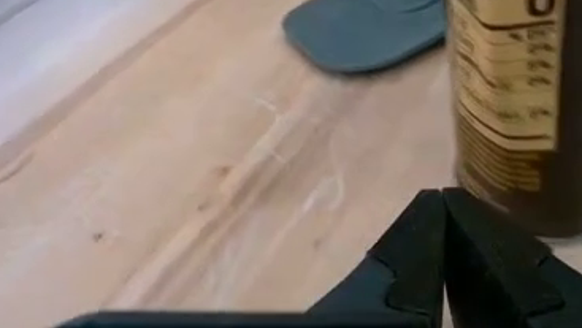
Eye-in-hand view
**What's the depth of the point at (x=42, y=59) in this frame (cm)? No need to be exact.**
27 cm

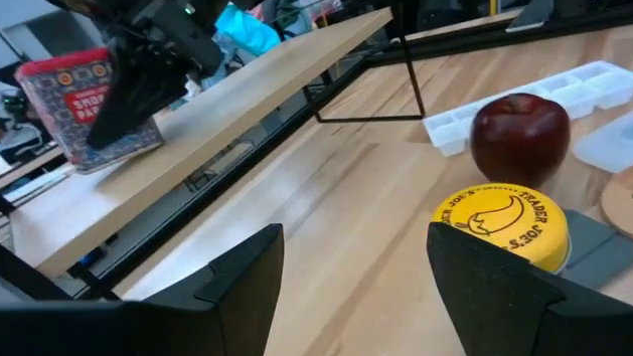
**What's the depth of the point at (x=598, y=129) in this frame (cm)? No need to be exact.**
29 cm

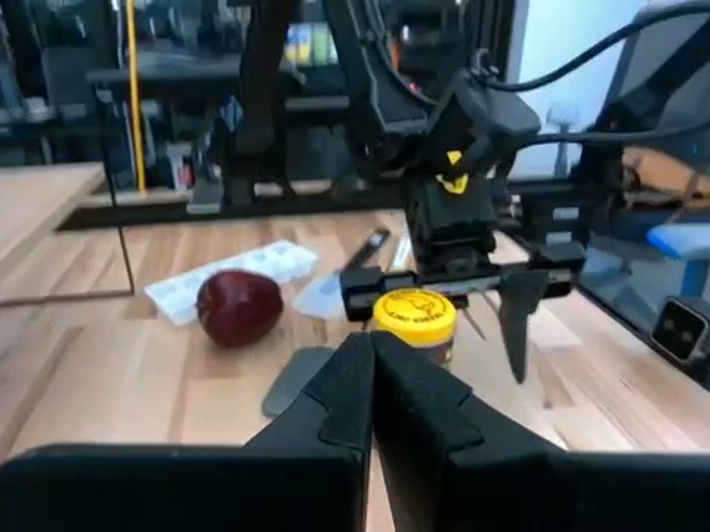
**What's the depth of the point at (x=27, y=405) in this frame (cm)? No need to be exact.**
37 cm

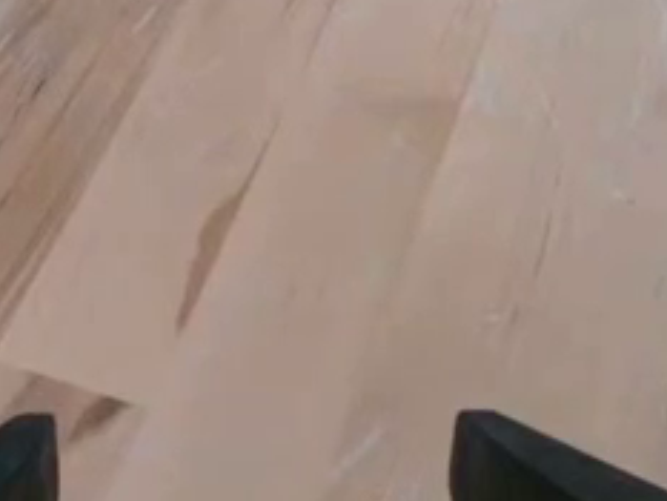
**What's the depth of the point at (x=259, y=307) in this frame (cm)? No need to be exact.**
22 cm

